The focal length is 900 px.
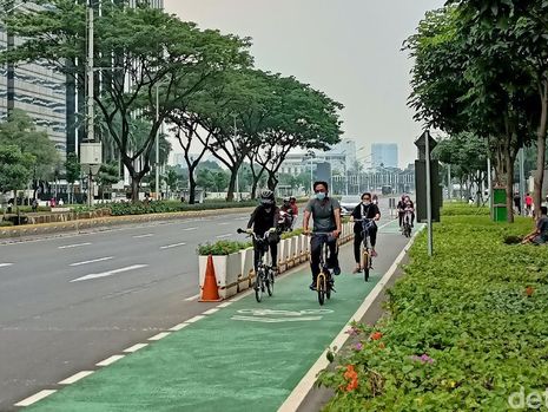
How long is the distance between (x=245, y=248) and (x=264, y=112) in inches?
2248

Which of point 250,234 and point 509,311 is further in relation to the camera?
point 250,234

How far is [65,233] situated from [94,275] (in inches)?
862

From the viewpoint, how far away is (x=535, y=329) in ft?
22.1

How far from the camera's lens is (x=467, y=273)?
1175 cm

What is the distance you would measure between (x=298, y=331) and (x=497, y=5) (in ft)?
15.7

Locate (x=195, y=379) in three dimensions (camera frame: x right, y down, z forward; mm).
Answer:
(-753, 1653, 8629)

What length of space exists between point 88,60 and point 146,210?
13.6 metres

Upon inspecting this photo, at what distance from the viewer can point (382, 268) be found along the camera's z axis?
21.5m

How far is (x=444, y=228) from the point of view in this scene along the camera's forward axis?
25945 millimetres

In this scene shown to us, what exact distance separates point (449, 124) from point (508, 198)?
3192mm

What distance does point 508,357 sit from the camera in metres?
5.82

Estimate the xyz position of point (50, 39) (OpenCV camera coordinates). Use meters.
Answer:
(-11.72, -8.70, 47.32)

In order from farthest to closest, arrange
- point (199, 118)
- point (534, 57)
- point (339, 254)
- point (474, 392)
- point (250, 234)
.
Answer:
1. point (199, 118)
2. point (339, 254)
3. point (534, 57)
4. point (250, 234)
5. point (474, 392)

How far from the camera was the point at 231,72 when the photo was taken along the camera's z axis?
2376 inches

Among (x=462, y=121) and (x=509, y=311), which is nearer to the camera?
(x=509, y=311)

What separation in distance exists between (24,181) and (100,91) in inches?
408

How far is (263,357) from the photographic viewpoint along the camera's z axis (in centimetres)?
981

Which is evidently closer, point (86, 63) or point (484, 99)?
point (484, 99)

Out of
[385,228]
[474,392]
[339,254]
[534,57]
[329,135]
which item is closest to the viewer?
[474,392]

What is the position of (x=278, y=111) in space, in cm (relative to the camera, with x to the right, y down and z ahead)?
(39, -776, 7450)

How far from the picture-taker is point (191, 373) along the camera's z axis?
8.93m

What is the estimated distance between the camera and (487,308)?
321 inches
